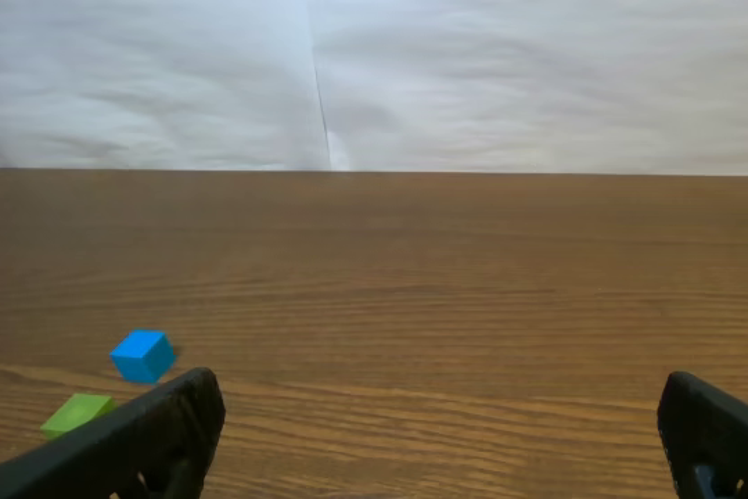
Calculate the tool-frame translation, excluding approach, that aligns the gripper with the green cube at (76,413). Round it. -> Left: 22 cm; down: 14 cm.
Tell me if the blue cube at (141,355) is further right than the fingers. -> No.
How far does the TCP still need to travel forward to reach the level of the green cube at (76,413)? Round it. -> 12 cm.
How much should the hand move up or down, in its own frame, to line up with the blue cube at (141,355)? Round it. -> Down: 14 cm.
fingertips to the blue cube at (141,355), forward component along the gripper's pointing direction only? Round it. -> 17 cm.
